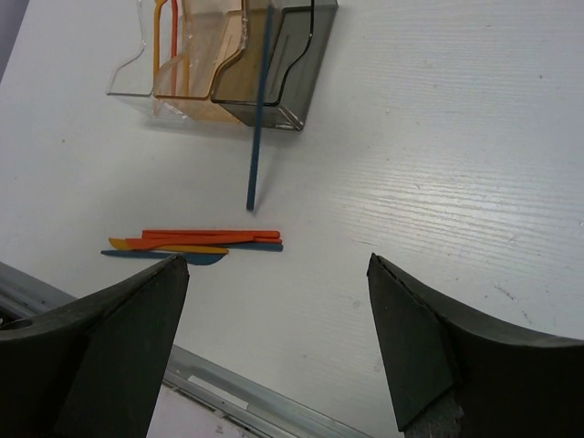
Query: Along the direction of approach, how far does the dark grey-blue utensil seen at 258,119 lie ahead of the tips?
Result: around 23.1 cm
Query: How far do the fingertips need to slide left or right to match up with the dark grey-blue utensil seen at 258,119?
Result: left 3.0 cm
